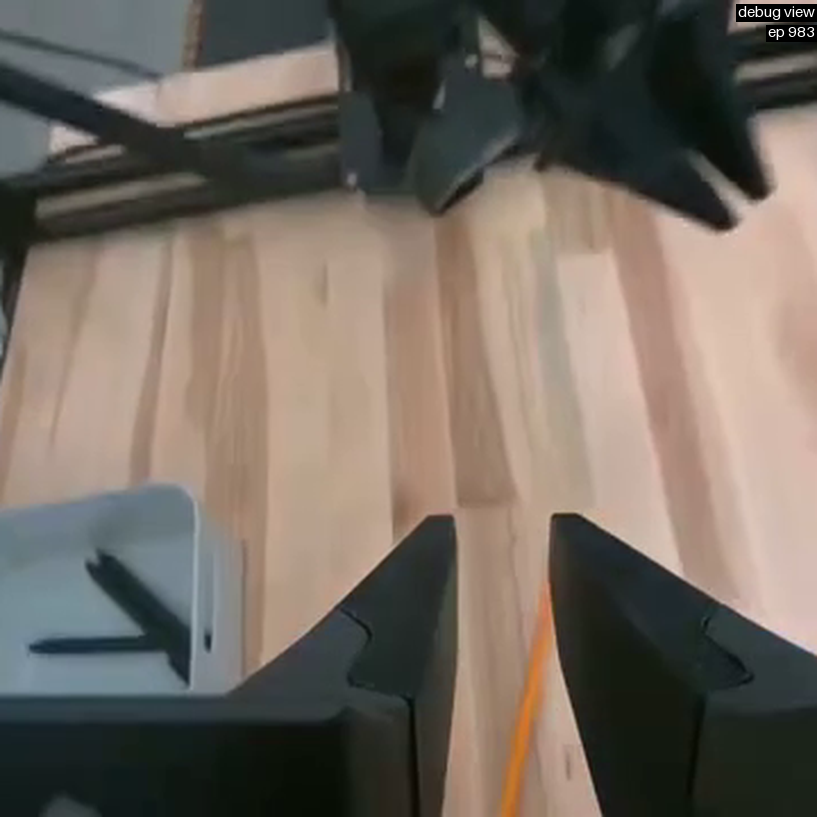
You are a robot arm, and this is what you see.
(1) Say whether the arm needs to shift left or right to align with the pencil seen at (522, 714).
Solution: right
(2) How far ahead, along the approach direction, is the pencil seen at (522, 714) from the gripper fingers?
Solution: 23.8 cm
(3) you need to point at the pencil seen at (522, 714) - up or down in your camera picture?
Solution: down
